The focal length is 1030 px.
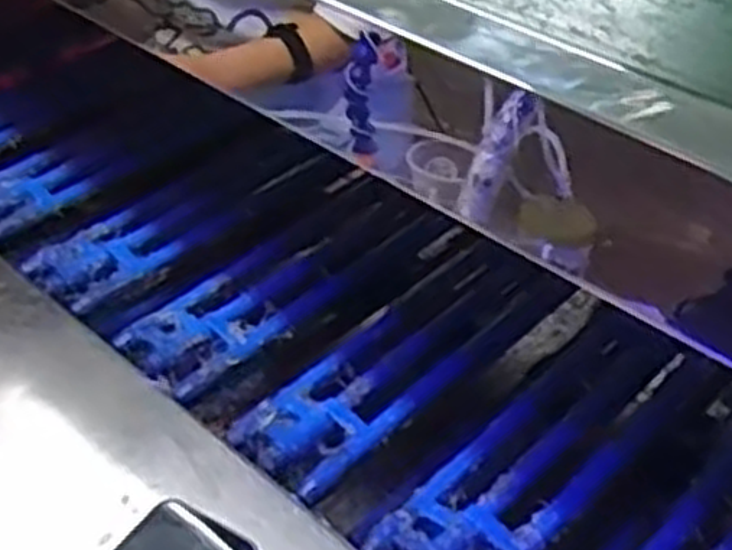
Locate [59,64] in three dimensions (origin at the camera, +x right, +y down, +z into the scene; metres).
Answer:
(-0.377, -0.262, 1.271)

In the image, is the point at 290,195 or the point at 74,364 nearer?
the point at 74,364

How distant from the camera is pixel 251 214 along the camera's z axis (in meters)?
1.000

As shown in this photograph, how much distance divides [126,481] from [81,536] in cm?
4.7

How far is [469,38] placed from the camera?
44.6 centimetres

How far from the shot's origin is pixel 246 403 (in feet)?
2.740

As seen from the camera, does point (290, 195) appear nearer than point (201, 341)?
No

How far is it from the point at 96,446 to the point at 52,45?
0.685 meters

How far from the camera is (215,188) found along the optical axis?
40.97 inches

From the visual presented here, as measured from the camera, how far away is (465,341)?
859 mm

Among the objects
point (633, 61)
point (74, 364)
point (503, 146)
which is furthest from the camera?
point (503, 146)

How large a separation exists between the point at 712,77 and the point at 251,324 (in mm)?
533

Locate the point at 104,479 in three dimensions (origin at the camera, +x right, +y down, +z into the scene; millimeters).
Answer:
(-174, 136, 710)

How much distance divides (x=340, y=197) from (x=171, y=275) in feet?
0.572

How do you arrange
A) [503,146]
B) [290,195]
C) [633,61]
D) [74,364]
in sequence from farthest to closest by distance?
[290,195] > [503,146] > [74,364] > [633,61]

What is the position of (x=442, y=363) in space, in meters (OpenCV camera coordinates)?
(0.063, 0.070, 0.839)

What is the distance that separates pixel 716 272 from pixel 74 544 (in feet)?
2.364

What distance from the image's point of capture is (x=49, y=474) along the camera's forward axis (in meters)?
0.717

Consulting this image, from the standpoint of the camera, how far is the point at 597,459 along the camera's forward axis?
0.754 meters

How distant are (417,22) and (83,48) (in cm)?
90.8

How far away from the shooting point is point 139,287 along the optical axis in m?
0.954

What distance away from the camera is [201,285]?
941 mm

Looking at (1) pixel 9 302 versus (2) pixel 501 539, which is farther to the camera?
(1) pixel 9 302
